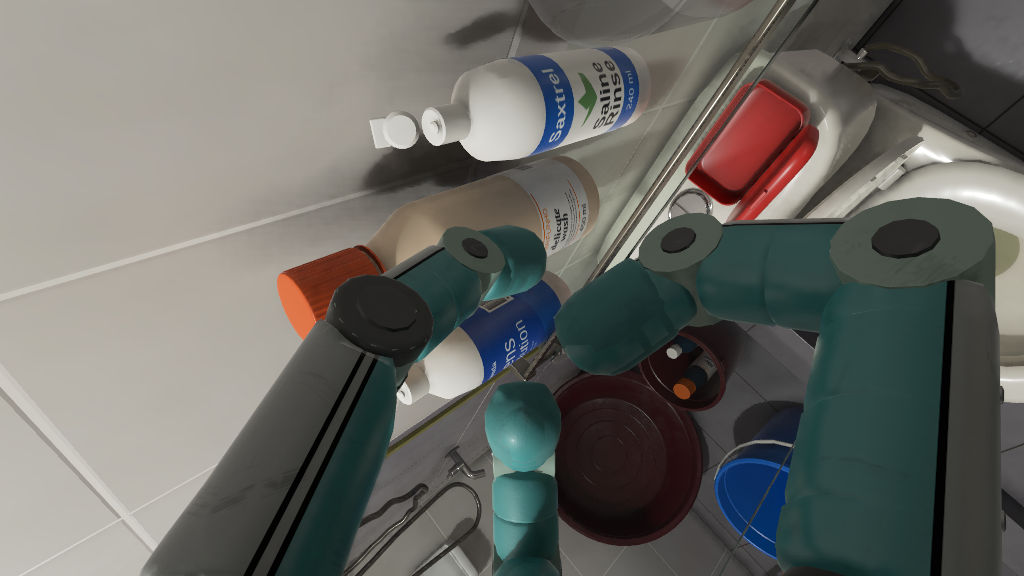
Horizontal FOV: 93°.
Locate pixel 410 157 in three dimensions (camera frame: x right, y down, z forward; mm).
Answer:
(-69, -88, 329)

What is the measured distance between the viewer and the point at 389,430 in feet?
0.24

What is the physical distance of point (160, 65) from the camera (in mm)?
189

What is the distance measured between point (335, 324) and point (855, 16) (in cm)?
117.8

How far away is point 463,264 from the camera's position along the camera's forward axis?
0.348ft

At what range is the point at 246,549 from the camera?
49mm

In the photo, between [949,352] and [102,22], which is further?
[102,22]

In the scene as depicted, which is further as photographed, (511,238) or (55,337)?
(55,337)

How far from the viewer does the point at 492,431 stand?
0.363 ft

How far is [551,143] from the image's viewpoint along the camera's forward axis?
10.74 inches

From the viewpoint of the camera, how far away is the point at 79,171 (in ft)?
0.64

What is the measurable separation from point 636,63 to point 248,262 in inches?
10.69

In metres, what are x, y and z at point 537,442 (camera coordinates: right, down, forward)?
(0.006, 0.034, 0.108)

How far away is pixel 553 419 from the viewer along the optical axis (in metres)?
0.11

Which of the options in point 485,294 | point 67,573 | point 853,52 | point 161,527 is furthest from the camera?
point 853,52

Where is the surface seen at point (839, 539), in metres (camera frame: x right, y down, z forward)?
(0.032, 0.024, 0.047)

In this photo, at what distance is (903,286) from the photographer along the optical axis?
0.203ft

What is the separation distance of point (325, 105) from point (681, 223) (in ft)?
0.72

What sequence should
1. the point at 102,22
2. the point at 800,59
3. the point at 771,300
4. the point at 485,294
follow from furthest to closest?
the point at 800,59 > the point at 102,22 > the point at 485,294 > the point at 771,300

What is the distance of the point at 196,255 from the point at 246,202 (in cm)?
4.1

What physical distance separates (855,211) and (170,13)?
1.01 m

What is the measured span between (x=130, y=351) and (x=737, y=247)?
1.090ft

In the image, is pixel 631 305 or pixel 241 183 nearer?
pixel 631 305
